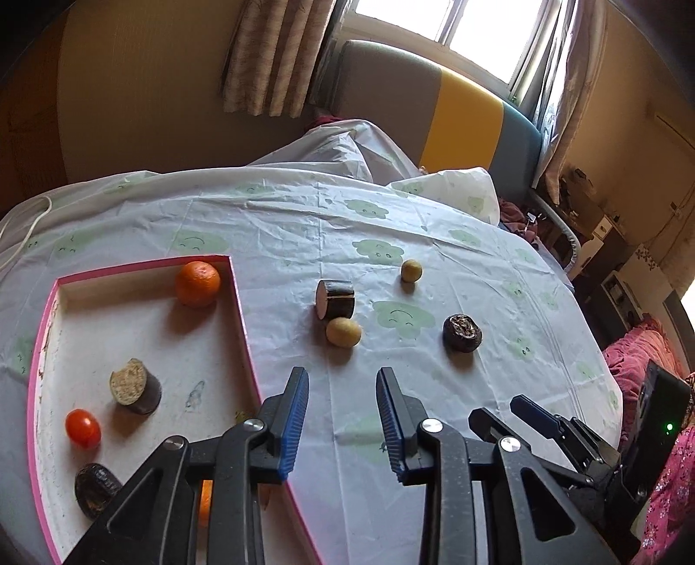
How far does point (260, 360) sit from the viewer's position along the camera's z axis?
0.650ft

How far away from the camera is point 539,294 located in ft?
1.273

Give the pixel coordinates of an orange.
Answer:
(198,283)

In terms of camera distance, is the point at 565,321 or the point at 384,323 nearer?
the point at 384,323

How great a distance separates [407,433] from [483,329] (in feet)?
0.861

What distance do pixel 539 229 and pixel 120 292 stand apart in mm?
1795

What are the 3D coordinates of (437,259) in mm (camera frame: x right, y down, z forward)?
(131, -60, 349)

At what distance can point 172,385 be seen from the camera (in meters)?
0.159

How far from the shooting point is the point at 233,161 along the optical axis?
95.2 cm

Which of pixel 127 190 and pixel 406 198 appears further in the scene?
pixel 406 198

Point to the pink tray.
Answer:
(233,306)

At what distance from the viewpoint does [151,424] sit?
0.135 m

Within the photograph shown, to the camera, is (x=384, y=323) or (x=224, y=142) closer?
(x=384, y=323)

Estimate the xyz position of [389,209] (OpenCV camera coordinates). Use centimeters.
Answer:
(7.6, -14.8, 39.8)

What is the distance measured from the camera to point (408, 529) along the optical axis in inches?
5.34

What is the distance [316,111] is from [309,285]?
885 millimetres

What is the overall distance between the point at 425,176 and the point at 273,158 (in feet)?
1.277

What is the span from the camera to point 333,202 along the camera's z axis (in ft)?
1.188

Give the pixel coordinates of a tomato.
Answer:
[82,428]

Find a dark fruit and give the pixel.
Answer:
[96,490]

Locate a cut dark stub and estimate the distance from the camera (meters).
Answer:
(136,385), 0.128 meters

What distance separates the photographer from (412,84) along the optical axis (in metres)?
0.722
